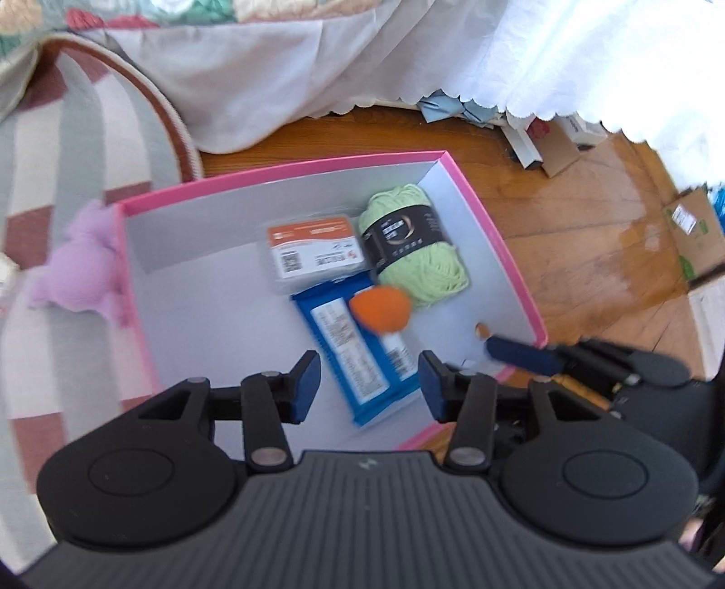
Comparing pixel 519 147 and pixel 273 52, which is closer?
pixel 273 52

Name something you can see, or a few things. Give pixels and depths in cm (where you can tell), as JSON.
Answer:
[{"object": "green yarn skein", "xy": [415, 249], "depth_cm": 29.2}, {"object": "white bed skirt", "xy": [317, 59], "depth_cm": 25.9}, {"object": "pink box", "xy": [512, 267], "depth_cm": 28.0}, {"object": "orange-and-white packet", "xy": [313, 256], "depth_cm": 28.8}, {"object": "lilac plush toy", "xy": [82, 267], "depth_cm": 19.8}, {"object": "striped rug", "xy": [55, 150]}]

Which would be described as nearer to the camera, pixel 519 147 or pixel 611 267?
pixel 519 147

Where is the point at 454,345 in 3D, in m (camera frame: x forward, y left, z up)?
(0.344, -0.092, -0.069)

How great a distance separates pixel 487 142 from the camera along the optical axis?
548 millimetres

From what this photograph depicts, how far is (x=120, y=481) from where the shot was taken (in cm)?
4.3

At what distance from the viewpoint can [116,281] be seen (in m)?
0.221

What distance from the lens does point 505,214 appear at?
0.487m

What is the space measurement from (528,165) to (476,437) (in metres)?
0.595

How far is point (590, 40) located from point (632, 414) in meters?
0.353

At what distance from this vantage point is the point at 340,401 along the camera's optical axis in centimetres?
28.2

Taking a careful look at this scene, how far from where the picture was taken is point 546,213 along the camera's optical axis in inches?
21.51

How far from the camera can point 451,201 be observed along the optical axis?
0.317 metres

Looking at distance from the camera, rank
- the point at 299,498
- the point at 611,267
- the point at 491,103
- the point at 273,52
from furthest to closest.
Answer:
the point at 611,267 > the point at 491,103 > the point at 273,52 > the point at 299,498

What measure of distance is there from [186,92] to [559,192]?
2.199 ft

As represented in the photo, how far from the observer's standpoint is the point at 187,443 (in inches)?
2.30

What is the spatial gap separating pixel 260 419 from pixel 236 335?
0.212 meters

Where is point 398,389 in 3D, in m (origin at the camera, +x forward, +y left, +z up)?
(0.281, -0.027, -0.095)
